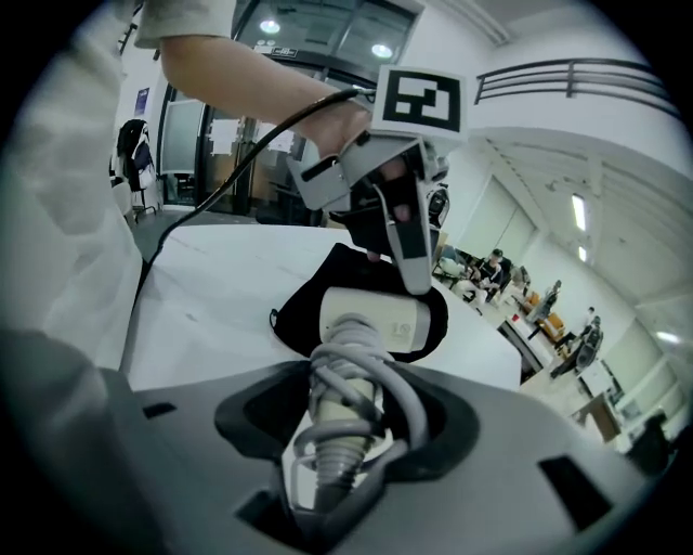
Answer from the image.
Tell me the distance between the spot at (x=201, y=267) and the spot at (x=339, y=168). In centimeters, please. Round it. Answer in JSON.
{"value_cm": 29}

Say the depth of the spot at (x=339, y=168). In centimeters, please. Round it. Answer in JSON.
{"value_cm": 12}

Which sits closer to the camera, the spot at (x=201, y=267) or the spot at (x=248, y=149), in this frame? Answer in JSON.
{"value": "spot at (x=201, y=267)"}

